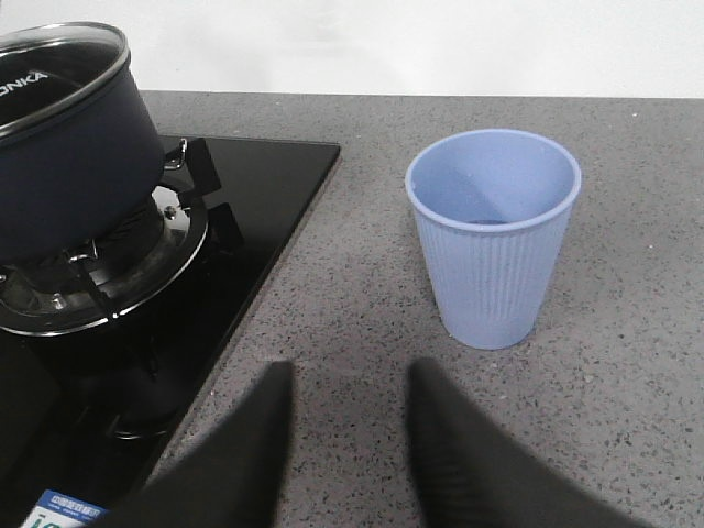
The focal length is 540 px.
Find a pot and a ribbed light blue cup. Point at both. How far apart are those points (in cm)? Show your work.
Pot: at (81, 153), depth ≈ 31.8 cm
Ribbed light blue cup: at (492, 193), depth ≈ 31.1 cm
Gap across the image ≈ 24.0 cm
Depth gap = 31.8 − 31.1 = 0.7 cm
Total distance = √(gap across the image² + depth gap²) = √(24.0² + 0.7²) = 24.0 cm
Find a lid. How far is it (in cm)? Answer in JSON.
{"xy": [35, 81], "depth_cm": 31.7}
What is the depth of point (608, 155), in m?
0.436
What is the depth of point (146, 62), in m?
0.633
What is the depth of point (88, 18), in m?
0.611
